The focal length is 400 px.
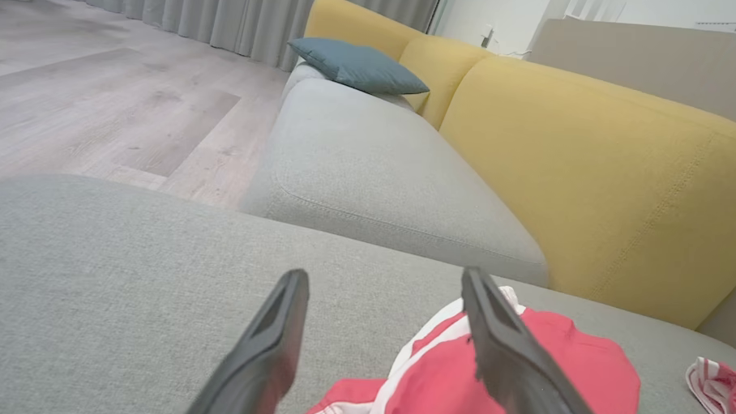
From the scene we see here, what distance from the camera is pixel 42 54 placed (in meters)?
1.811

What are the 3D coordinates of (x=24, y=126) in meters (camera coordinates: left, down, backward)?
(1.008, -0.236, -1.190)

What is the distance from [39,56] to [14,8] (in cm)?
98.7

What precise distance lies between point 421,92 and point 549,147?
1000 mm

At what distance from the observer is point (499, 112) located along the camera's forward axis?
1210 mm

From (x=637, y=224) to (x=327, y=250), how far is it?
54.9 centimetres

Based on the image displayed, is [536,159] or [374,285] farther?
[536,159]

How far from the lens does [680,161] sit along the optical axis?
61.5cm

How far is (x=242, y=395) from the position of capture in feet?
0.213

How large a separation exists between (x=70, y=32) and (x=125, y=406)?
2.854m

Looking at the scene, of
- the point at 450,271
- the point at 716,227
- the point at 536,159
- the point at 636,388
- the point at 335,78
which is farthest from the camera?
the point at 335,78

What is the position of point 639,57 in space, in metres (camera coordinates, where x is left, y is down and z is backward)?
(-0.801, -0.442, -1.164)

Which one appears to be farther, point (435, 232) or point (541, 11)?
point (541, 11)

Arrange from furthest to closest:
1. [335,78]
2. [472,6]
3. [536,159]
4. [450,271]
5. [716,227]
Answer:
[472,6]
[335,78]
[536,159]
[716,227]
[450,271]

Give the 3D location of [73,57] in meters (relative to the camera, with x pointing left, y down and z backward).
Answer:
(1.373, -0.696, -1.920)

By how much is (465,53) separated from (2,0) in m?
2.753

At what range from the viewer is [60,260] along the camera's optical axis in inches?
11.06

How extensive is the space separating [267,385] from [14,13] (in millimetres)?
3143

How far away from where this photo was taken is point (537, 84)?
1089mm

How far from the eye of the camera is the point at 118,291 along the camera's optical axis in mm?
269

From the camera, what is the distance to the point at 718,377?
1.192 feet

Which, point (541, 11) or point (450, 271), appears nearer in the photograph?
point (450, 271)

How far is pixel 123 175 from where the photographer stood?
1132 millimetres
